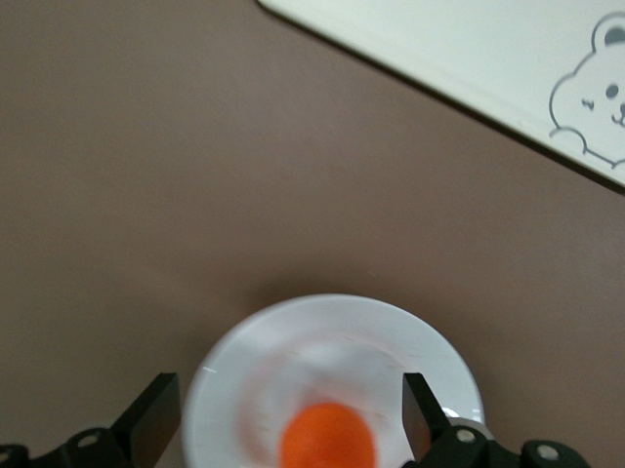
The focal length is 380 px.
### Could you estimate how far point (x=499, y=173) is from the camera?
Around 29.4 cm

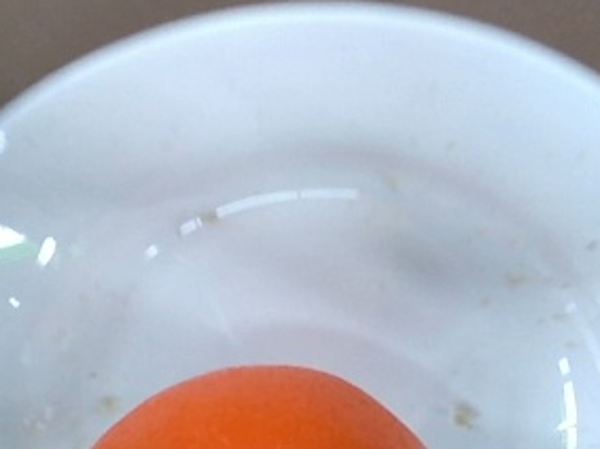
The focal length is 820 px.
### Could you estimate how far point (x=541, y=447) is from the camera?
Around 22.1 cm

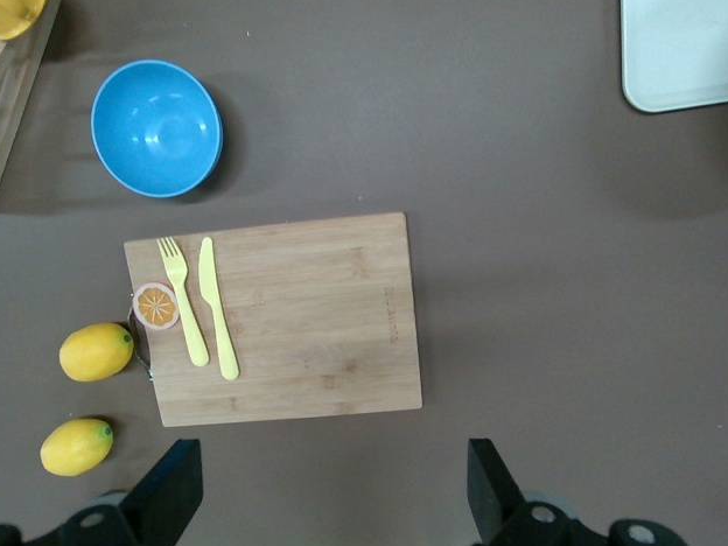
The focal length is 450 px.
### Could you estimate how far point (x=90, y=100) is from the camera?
Around 51.4 cm

